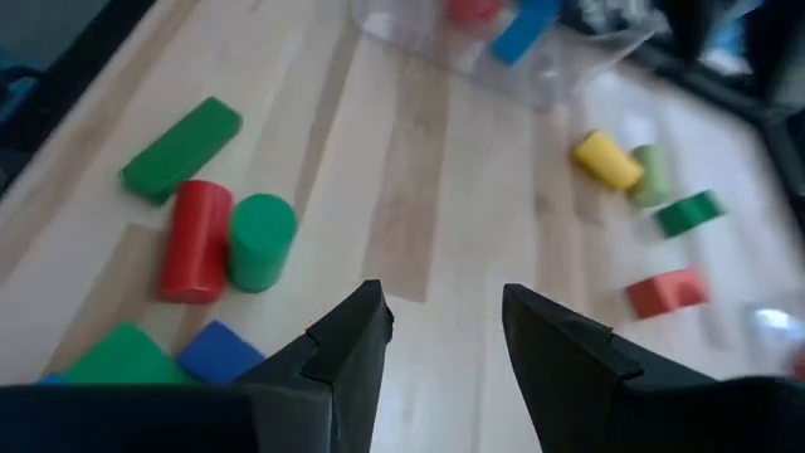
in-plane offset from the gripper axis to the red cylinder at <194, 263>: 0.115 metres left, 0.030 metres down
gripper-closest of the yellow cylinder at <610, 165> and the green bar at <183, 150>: the green bar
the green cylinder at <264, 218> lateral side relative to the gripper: left
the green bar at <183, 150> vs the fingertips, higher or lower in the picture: higher
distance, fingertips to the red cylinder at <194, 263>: 0.145 metres
